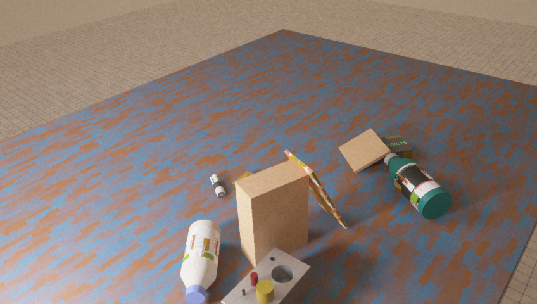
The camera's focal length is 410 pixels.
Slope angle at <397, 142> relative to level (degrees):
0 degrees
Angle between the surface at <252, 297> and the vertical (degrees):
90 degrees
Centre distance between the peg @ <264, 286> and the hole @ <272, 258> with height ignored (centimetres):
7.1 cm
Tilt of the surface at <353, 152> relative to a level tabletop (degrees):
28 degrees
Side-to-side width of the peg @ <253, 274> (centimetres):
1.1 cm
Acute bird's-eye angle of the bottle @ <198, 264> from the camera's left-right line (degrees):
89 degrees
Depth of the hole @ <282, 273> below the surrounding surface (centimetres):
2.8 cm
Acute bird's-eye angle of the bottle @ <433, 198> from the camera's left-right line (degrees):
73 degrees
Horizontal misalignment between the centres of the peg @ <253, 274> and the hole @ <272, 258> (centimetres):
5.5 cm
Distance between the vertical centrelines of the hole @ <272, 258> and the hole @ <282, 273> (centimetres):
3.4 cm
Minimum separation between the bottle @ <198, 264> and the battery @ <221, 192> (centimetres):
12.4 cm
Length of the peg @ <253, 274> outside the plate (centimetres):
1.9 cm
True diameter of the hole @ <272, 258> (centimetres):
0.9 cm
